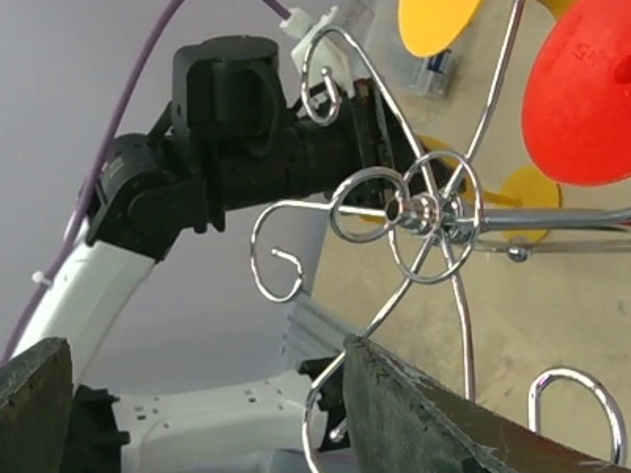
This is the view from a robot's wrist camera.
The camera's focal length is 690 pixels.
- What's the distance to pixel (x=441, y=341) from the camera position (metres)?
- About 0.740 metres from the camera.
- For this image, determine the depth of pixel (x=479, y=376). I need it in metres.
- Pixel (x=479, y=376) sits about 0.695 metres away.
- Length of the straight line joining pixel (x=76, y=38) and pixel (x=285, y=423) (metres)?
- ~0.487 metres
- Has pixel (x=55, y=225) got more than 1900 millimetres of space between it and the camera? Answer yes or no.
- No.
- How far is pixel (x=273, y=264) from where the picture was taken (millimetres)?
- 963 millimetres.
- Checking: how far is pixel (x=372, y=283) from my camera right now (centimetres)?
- Its depth is about 85.2 centimetres.
